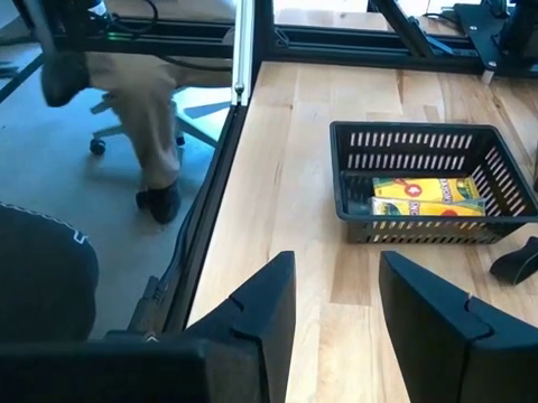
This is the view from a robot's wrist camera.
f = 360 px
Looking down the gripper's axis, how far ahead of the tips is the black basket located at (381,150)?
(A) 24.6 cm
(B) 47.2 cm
A
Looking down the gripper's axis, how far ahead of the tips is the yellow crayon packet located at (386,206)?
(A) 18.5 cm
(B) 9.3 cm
A
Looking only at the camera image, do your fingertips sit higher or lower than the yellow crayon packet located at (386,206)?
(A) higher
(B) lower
B
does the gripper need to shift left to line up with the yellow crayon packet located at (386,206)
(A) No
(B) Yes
A
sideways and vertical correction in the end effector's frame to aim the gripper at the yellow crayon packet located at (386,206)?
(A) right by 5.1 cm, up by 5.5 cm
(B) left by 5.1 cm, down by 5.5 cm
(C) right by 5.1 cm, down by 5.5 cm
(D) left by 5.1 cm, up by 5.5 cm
C
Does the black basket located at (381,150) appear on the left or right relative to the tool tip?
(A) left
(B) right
B
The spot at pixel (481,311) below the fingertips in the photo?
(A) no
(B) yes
B
